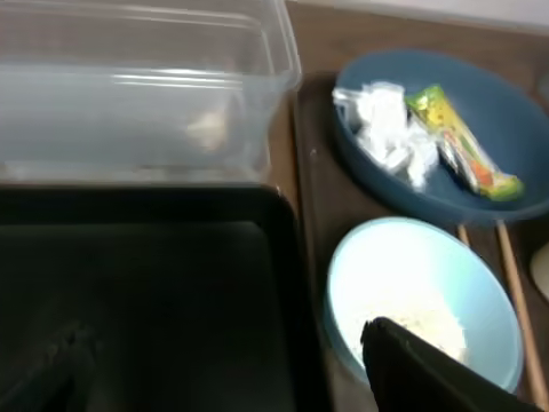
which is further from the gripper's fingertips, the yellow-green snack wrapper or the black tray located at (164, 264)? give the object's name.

the yellow-green snack wrapper

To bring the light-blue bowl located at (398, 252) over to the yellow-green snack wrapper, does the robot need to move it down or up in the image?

up

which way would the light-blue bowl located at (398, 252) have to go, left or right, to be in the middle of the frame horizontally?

left

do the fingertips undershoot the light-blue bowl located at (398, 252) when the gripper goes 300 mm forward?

nope

